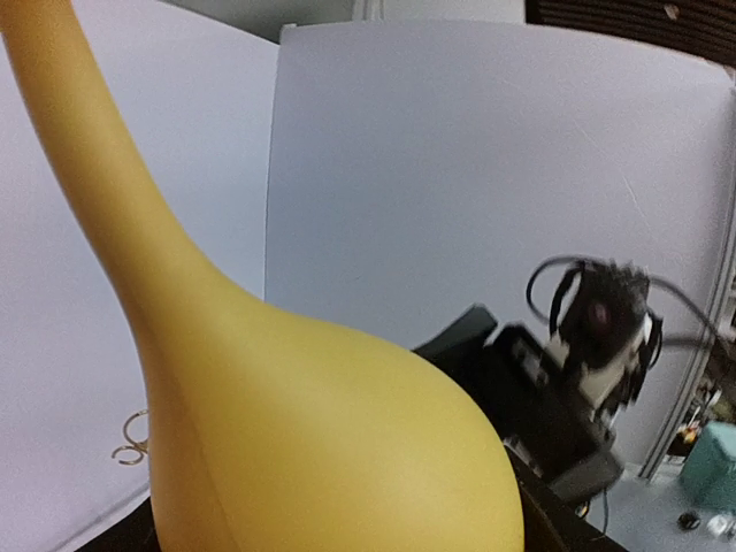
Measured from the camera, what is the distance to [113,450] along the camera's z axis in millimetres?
582

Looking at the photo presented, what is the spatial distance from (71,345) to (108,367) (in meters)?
0.090

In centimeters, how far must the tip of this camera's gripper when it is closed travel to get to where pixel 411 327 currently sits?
78.2

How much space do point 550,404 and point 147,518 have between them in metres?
0.201

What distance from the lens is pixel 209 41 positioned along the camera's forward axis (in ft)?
2.119

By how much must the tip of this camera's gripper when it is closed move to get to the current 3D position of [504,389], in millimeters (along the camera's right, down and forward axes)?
(91, 21, 130)

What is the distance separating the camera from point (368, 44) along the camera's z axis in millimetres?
758

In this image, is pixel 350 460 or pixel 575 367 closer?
pixel 350 460

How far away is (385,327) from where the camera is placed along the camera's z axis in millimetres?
885

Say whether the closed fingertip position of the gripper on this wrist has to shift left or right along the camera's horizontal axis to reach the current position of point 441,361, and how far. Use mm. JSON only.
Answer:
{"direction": "right", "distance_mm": 48}

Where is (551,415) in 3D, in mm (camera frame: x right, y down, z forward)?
(107, 81, 189)

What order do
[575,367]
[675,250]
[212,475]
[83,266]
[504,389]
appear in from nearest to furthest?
[212,475], [575,367], [504,389], [83,266], [675,250]

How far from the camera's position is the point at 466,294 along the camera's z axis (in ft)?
2.629

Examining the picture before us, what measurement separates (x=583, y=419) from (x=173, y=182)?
704mm

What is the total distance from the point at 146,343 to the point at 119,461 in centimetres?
74.2

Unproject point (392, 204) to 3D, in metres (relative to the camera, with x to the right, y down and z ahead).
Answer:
(0.074, -0.138, 0.819)

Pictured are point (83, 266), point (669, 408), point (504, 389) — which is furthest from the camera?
point (669, 408)

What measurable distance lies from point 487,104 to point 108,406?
0.913 metres

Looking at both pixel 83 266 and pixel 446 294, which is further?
pixel 446 294

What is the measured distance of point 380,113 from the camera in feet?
2.575

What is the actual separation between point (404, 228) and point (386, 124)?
0.223 meters

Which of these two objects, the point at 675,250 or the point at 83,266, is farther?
the point at 675,250

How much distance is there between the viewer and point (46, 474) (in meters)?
0.443

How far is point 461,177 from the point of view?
753mm

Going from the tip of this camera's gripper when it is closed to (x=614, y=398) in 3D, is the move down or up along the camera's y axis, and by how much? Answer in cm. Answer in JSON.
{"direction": "down", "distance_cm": 4.1}

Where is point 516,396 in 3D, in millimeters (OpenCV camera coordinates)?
(96, 76, 216)

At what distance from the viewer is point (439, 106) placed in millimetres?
736
